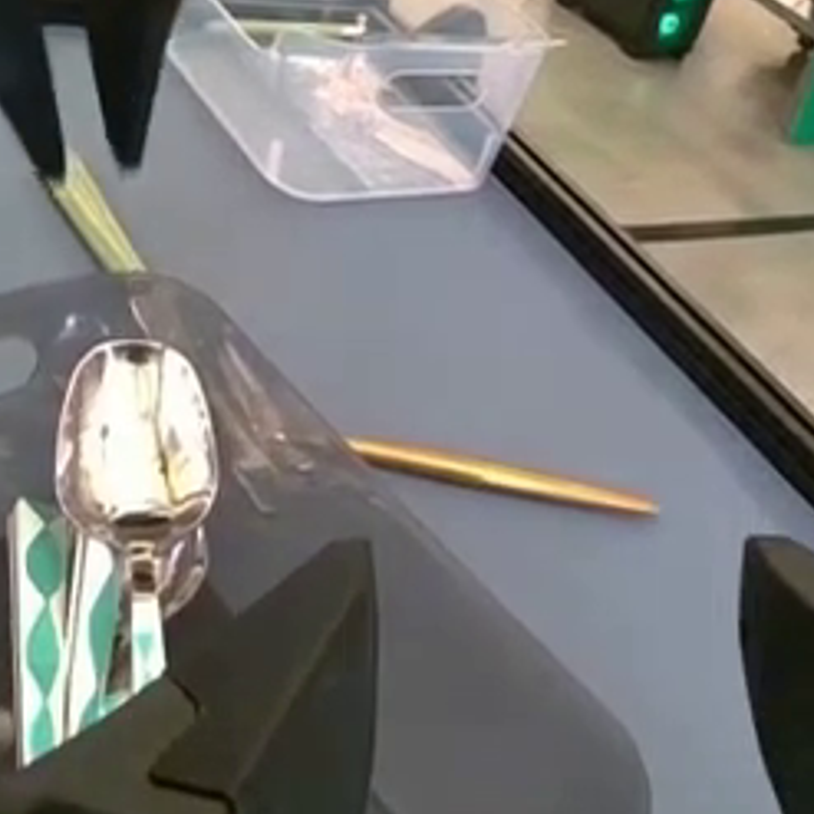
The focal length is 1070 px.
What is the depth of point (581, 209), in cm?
53.2
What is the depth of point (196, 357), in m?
0.291
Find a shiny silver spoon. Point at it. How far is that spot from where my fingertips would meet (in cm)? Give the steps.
Where the fingertips would meet: at (549, 599), depth ≈ 10.9 cm
Shiny silver spoon: at (136, 459), depth ≈ 26.9 cm
Forward = object depth − fingertip depth = 26.9 − 10.9 = 16.0 cm
Right of the fingertips ≈ -8.8 cm
Down from the fingertips ≈ -0.8 cm
Distance = √(forward² + right² + down²) = √(16.0² + (-8.8)² + (-0.8)²) = 18.3 cm
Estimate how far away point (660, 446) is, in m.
0.430
